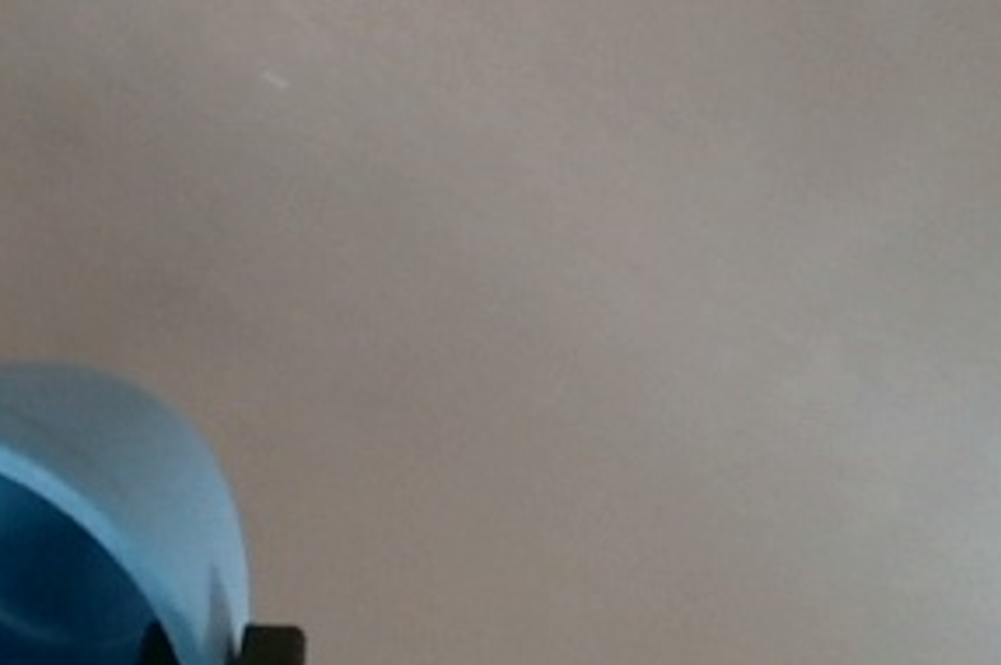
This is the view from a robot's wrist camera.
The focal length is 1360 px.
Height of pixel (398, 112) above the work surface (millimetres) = 0
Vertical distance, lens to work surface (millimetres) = 294
